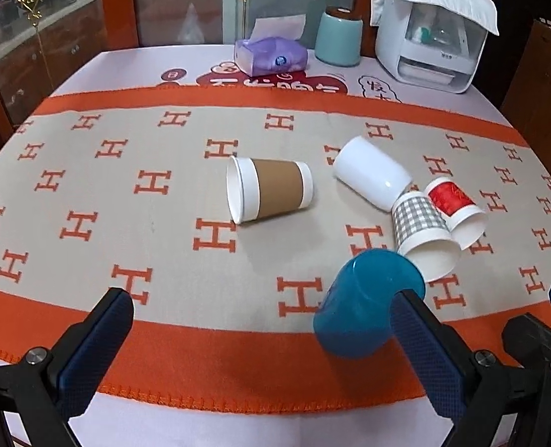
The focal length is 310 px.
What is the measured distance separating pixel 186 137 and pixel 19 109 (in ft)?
4.088

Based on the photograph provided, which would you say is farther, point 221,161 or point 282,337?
point 221,161

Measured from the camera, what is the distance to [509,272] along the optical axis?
1.078 ft

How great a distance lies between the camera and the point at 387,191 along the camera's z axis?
0.346m

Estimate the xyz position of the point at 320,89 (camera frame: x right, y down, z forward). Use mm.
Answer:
(93, -267, 569)

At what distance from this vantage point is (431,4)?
45.3 centimetres

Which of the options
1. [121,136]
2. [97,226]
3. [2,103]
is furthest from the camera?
[2,103]

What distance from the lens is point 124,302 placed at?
0.330 ft

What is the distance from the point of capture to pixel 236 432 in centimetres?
21.1

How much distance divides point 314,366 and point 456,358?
20.5 cm

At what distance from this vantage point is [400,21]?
20.91 inches

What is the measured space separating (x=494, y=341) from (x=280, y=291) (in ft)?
0.853

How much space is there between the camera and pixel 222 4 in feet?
2.132

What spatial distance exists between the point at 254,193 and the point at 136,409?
23.6 cm

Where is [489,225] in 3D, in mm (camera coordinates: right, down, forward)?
(321, 8, 378)

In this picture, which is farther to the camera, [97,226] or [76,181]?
[76,181]

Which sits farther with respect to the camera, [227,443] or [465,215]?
[465,215]

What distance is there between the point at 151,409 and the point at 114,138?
0.391 metres

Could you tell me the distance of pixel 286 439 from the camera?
0.693 feet

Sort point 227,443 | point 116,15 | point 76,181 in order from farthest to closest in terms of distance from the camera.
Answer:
point 116,15 > point 76,181 > point 227,443

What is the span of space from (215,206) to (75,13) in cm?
186.8

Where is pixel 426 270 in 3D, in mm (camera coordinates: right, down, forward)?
(169, 54, 310)

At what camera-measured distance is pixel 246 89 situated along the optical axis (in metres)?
0.543
